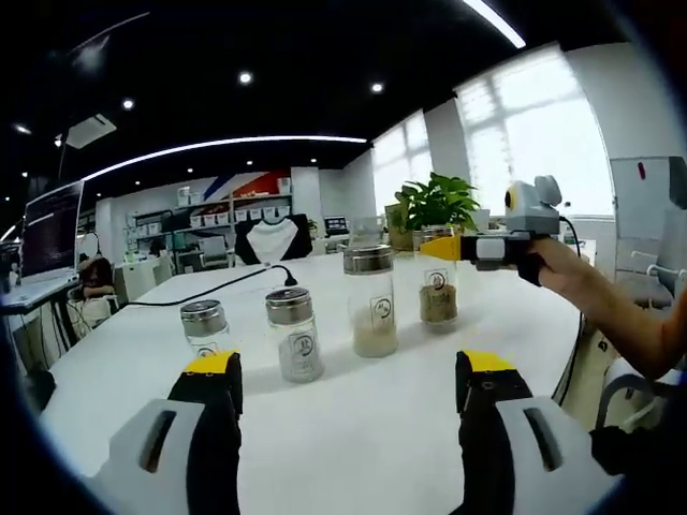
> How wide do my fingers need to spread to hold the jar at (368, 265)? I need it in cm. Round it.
The jar at (368, 265): about 5 cm.
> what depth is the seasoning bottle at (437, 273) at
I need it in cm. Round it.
About 26 cm.
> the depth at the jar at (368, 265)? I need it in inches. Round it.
That's 9 in.
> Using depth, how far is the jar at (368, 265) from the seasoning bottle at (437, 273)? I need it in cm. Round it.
Approximately 9 cm.
